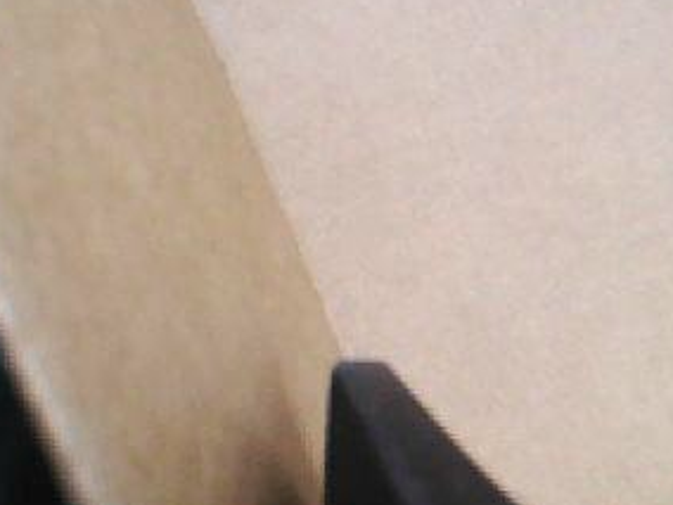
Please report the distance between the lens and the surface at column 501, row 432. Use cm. As far as I can tell, the surface at column 501, row 432 is 21.0 centimetres from the camera.
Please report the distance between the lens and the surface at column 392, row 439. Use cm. As far as I can tell, the surface at column 392, row 439 is 10.1 centimetres from the camera.
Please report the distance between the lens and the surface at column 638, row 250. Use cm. As far as I can tell, the surface at column 638, row 250 is 20.4 centimetres from the camera.
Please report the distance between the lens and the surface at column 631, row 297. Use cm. As far as I can tell, the surface at column 631, row 297 is 20.6 centimetres from the camera.
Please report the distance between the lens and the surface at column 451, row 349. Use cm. As far as I can tell, the surface at column 451, row 349 is 20.3 centimetres from the camera.
